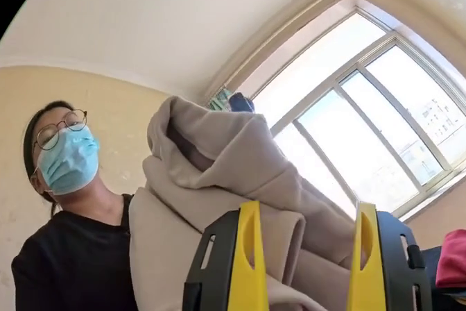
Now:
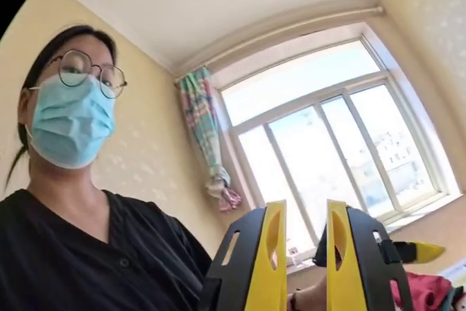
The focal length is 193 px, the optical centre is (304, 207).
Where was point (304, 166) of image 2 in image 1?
[340, 149]
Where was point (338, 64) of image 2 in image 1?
[345, 43]
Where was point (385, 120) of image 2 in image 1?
[409, 80]
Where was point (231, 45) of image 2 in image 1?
[241, 60]
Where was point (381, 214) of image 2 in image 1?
[430, 178]
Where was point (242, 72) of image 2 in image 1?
[259, 80]
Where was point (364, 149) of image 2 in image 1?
[395, 115]
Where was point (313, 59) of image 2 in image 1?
[319, 46]
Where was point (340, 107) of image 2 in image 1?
[359, 81]
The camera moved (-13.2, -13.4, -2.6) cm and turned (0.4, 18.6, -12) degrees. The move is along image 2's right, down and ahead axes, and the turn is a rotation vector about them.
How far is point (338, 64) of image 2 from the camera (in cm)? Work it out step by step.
In image 1: (345, 43)
Lens distortion: too large to triangulate
Estimated depth ≈ 187.1 cm
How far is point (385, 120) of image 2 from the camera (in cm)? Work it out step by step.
In image 1: (409, 80)
Lens distortion: too large to triangulate
Estimated depth ≈ 187.8 cm
